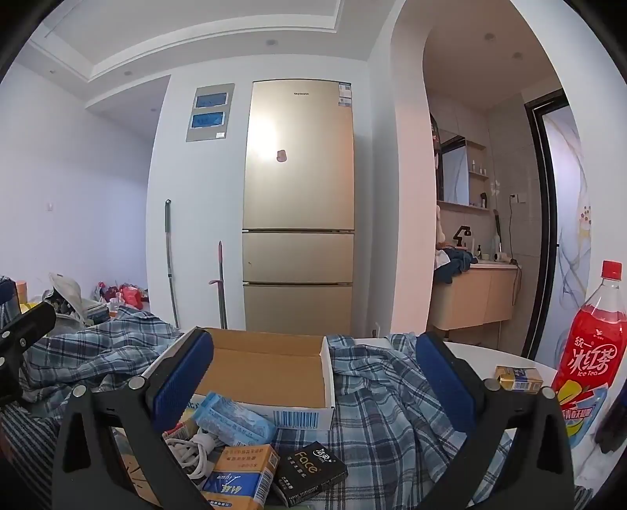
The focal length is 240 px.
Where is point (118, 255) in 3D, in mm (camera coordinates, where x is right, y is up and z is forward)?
(-2566, 79, 2431)

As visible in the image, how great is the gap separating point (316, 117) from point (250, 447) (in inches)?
48.40

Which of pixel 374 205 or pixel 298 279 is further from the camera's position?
pixel 374 205

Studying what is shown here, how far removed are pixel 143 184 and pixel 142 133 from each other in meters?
0.78

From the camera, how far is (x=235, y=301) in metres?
1.62

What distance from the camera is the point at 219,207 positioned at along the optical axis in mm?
1541

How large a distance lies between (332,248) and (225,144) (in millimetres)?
1121

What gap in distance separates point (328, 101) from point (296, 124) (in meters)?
0.22

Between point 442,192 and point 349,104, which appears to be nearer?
point 349,104

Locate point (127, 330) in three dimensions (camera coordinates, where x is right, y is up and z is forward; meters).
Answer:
(-0.369, -0.137, 0.360)

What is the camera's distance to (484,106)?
1467mm

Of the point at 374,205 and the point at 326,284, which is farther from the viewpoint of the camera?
the point at 374,205

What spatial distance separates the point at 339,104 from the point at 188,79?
4.717ft

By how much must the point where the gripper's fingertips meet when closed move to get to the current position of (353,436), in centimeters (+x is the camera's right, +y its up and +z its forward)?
(4.4, -15.6, 8.3)

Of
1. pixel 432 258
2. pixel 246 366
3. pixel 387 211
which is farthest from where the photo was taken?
pixel 387 211

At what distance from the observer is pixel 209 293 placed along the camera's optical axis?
160.4 centimetres

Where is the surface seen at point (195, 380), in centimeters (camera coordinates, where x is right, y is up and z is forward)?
(-4.8, -4.8, 8.1)

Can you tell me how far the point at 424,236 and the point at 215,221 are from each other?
1324mm

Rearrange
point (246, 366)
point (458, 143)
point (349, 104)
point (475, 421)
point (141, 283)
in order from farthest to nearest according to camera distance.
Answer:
1. point (141, 283)
2. point (458, 143)
3. point (349, 104)
4. point (246, 366)
5. point (475, 421)

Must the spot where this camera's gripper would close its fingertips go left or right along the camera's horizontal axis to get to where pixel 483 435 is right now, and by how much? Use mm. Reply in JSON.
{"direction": "right", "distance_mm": 49}

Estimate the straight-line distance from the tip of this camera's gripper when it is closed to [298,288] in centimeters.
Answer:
98.5

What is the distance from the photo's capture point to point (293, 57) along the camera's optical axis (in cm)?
143.4

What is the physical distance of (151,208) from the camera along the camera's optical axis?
150.4cm

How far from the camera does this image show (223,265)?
5.201 ft

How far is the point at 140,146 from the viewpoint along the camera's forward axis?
2.53m

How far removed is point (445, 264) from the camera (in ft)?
4.00

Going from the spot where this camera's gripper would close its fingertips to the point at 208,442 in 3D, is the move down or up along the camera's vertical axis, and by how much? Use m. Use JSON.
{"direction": "down", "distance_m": 0.134}
